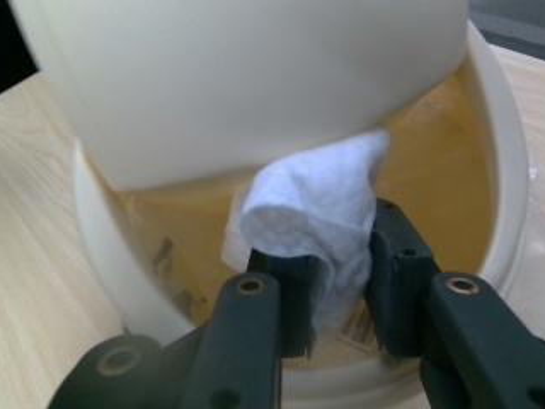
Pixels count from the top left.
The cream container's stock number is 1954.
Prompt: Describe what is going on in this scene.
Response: A dark two-fingered gripper has a crumpled, pale piece of tissue or cloth between its fingers. It is over a cream-coloured container with a yellowish-brown interior, which sits on a light wood-look surface.

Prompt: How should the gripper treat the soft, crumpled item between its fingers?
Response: Hold it with a light but steady grip and move it slowly so that it doesn't tear or slip out.

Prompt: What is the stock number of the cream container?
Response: It is 1954.

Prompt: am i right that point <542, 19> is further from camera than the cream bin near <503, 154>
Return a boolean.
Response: true

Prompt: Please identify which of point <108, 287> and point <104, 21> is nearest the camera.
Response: point <104, 21>

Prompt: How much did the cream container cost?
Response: The photo can't tell me that.

